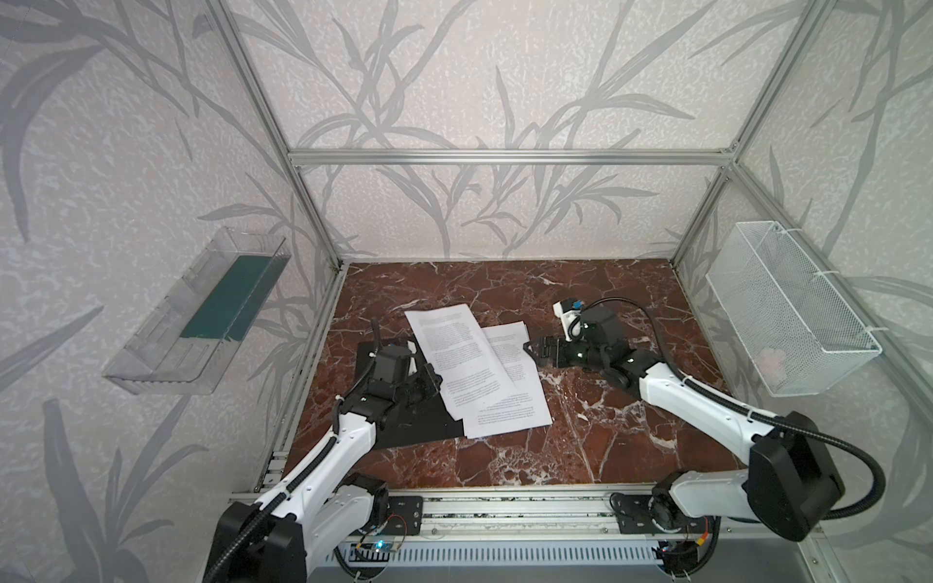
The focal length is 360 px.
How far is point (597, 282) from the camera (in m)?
1.183
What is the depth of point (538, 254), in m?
1.265
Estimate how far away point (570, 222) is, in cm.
117.3
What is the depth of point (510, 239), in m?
1.217
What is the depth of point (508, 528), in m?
0.743
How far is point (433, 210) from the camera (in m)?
1.120
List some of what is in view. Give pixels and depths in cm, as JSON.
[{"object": "aluminium cage frame", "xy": [280, 483], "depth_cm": 45.5}, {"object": "green circuit board", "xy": [385, 546], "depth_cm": 71.8}]
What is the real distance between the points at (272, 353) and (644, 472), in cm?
96.4
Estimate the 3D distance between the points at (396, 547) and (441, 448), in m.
0.206
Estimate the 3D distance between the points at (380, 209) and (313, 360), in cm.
49.0
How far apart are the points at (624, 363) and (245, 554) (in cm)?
59.3
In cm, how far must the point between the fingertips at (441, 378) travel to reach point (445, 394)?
3.8
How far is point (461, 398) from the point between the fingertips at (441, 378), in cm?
6.9
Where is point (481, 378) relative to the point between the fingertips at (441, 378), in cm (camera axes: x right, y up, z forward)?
9.4, -1.7, 6.9
